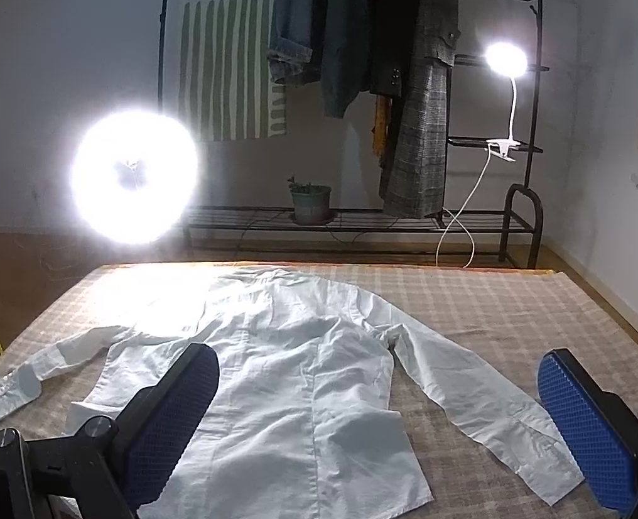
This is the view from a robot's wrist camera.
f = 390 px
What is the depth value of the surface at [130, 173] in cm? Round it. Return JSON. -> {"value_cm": 83}
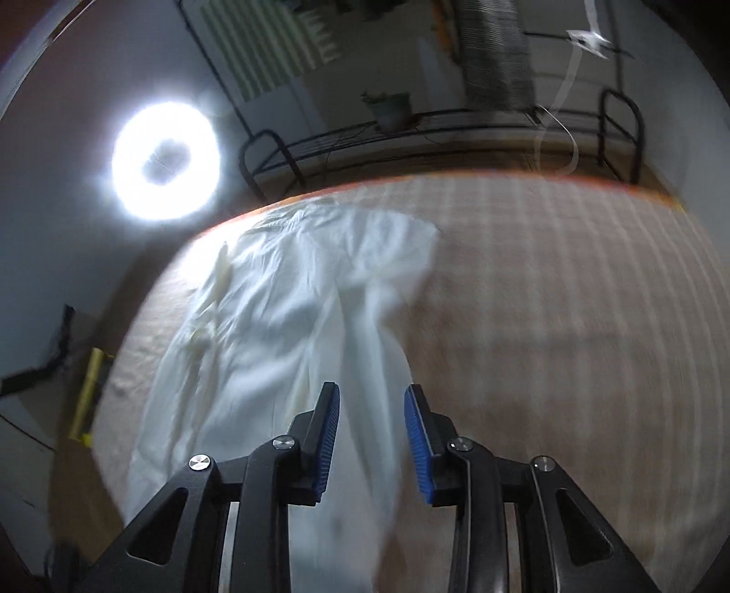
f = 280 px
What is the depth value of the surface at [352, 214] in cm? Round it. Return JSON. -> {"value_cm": 37}
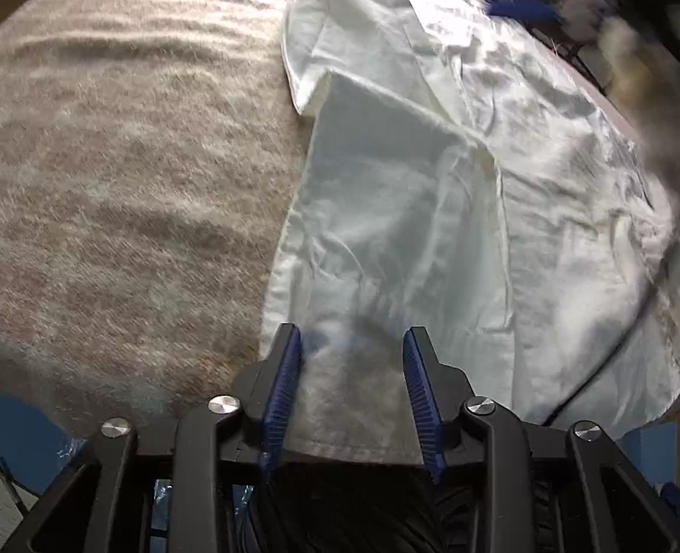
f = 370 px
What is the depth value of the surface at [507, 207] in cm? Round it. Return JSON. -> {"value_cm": 21}
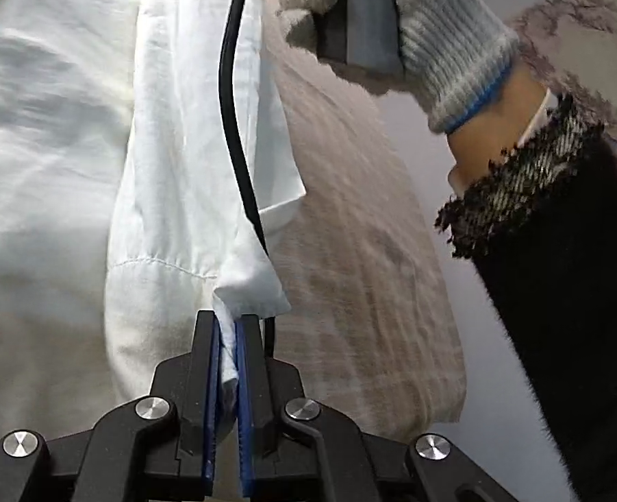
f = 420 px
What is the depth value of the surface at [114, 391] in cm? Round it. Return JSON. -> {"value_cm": 13}
